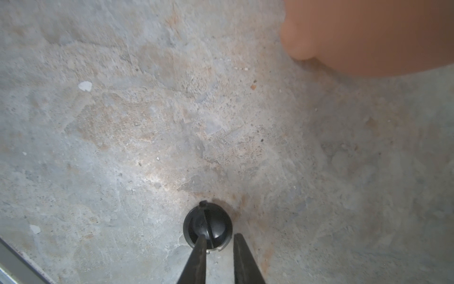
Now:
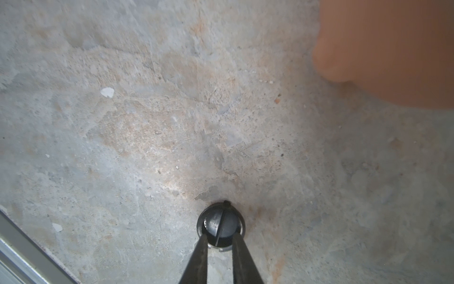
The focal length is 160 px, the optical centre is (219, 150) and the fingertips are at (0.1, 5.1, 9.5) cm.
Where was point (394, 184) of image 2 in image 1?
[373, 163]
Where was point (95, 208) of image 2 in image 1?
[75, 206]
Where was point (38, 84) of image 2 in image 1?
[14, 81]
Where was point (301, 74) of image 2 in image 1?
[274, 60]
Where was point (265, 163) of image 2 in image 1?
[246, 149]
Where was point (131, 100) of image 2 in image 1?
[109, 93]
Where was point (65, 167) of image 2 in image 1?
[43, 165]
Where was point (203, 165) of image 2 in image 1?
[184, 154]
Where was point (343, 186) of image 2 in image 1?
[324, 168]
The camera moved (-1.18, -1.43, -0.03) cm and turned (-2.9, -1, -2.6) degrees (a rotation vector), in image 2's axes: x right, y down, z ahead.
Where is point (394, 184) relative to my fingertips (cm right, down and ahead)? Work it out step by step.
Match in image 1: (373, 163)
Lens distortion: small, but non-square pixels can throw off triangulation
Depth ≈ 11.5 cm
Right of the camera ≈ 12.6 cm
Down from the camera ≈ 2.2 cm
From the fingertips = (right, down, depth) − fingertips = (12.6, 2.2, 11.5) − (0.1, 5.1, 9.5) = (12.5, -2.9, 2.0) cm
Between the fingers? no
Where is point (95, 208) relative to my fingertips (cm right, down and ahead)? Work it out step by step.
Match in image 1: (75, 206)
Lens distortion: small
Corrected for the turn = (75, 206) rotated by (2.9, 1, 2.6) degrees = (80, 190)
Shift in y = 190 − 208 = -18 px
Pixels from centre = 190 − 150 = 40 px
Depth = (focal length × move down − pixels from centre × move ahead) / shift = (160 × (-1.43) − 40 × (-0.03)) / (-18) = (-228.8 − (-1.2)) / (-18) = -227.6 / (-18) = 12.6 cm
Right of the camera ≈ -9.8 cm
Down from the camera ≈ 4.3 cm
From the fingertips = (right, down, depth) − fingertips = (-9.8, 4.3, 12.6) − (0.1, 5.1, 9.5) = (-9.9, -0.8, 3.1) cm
Between the fingers? no
